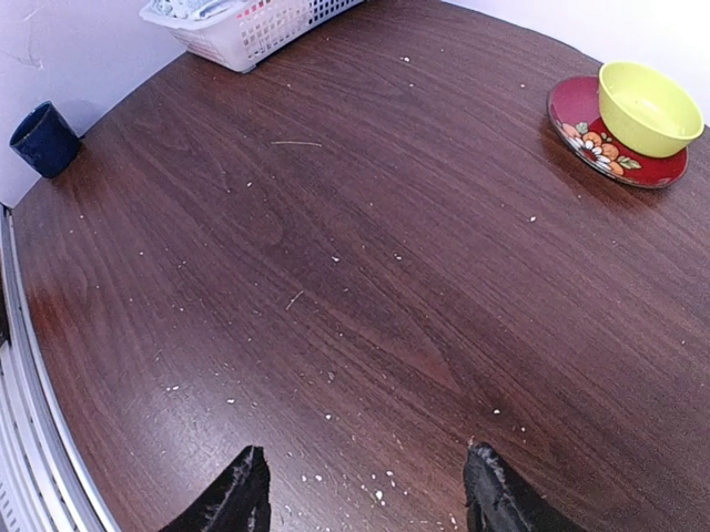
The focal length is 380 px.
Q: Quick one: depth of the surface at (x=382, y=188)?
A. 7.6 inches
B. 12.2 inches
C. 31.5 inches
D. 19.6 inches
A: B
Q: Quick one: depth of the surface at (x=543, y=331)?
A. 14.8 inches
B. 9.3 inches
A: B
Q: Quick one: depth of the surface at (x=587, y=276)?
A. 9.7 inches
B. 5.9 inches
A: A
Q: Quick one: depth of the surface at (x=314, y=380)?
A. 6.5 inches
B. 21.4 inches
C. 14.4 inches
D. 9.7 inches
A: D
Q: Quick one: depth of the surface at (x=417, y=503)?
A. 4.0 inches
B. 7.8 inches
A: B
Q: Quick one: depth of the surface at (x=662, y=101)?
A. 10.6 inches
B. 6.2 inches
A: A
